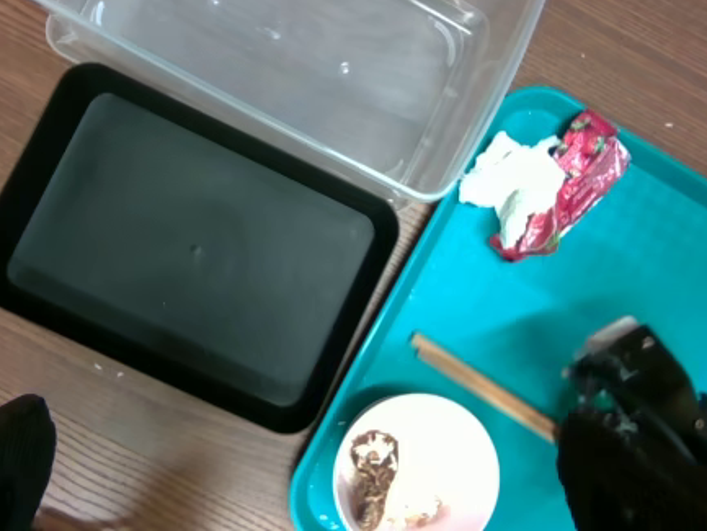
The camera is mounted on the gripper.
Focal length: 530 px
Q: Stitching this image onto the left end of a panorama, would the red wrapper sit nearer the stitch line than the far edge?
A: yes
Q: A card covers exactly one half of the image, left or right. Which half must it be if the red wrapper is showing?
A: left
